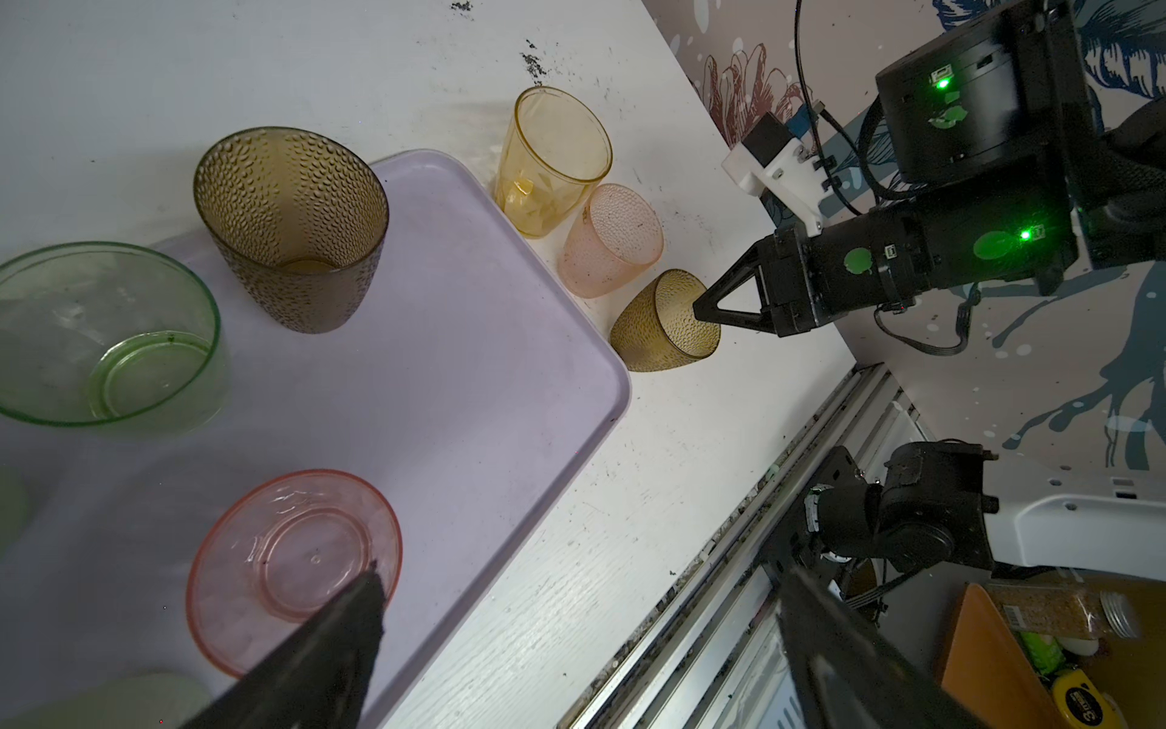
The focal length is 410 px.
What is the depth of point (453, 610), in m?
0.254
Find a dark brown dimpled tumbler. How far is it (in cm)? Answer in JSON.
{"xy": [289, 198], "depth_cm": 23.8}
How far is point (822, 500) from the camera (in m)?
0.414
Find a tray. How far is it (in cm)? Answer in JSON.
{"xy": [459, 396], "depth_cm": 30.0}
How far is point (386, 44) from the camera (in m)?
0.375
